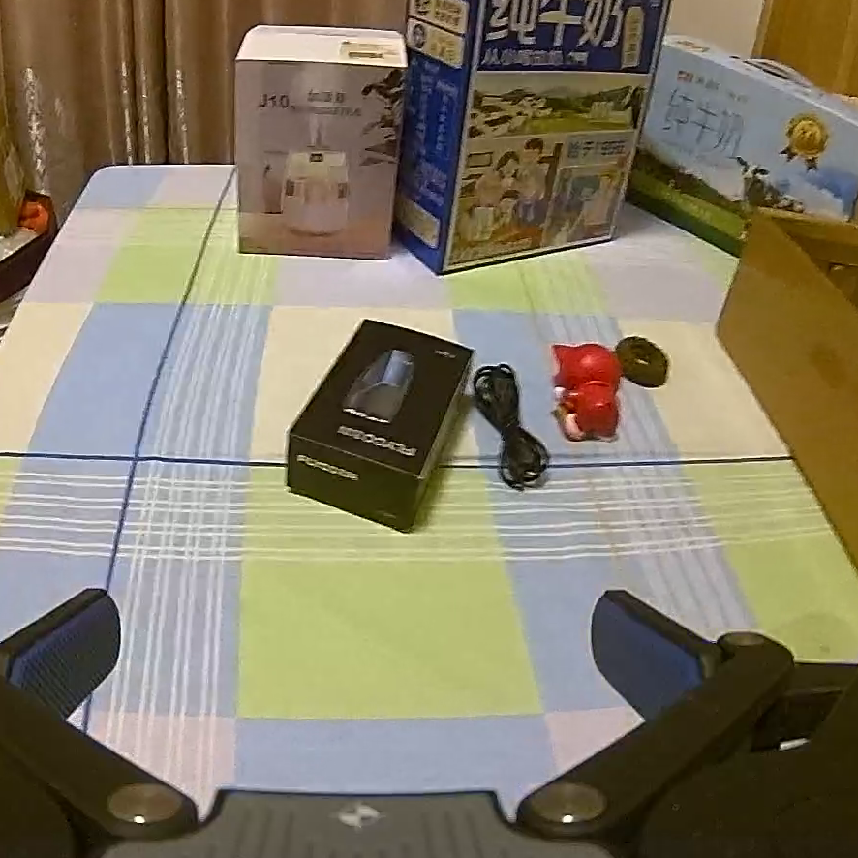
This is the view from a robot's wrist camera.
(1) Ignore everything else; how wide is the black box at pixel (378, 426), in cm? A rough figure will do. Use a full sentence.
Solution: A gripper closing on the black box at pixel (378, 426) needs an opening of about 8 cm.
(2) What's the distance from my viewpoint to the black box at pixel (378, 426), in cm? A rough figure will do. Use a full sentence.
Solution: Relative to the camera, the black box at pixel (378, 426) sits at a depth of 40 cm.
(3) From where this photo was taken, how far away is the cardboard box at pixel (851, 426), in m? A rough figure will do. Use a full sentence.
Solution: The distance from the camera to the cardboard box at pixel (851, 426) is 0.40 m.
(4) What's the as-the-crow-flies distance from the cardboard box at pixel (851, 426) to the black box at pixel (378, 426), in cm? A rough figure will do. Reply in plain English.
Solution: Straight-line distance, the cardboard box at pixel (851, 426) to the black box at pixel (378, 426): 32 cm.
